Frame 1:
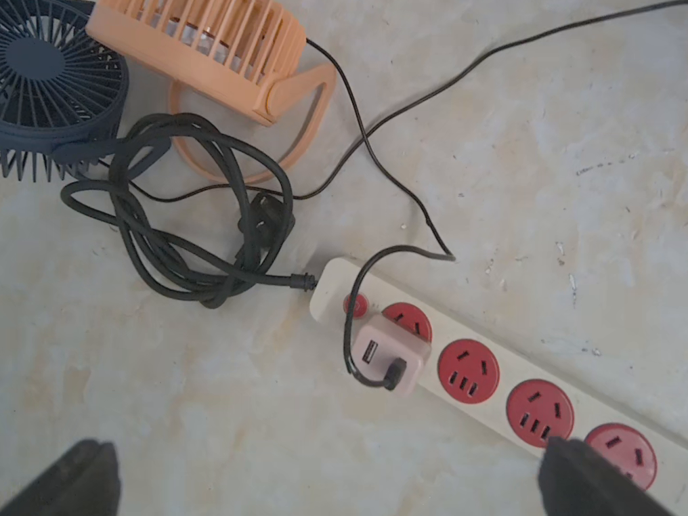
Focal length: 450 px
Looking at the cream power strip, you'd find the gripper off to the left in this shot.
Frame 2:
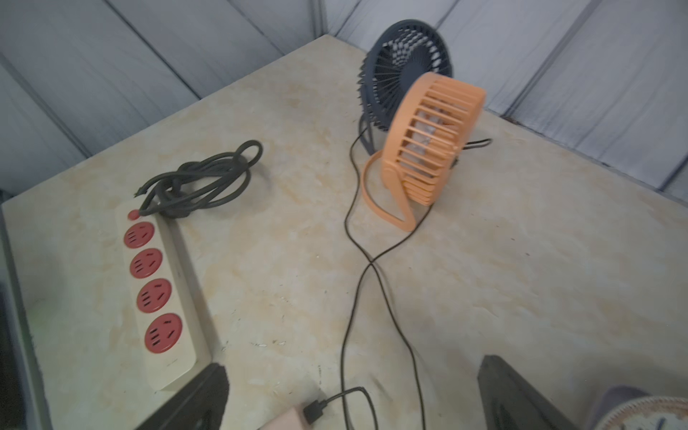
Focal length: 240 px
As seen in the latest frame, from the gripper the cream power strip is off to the left.
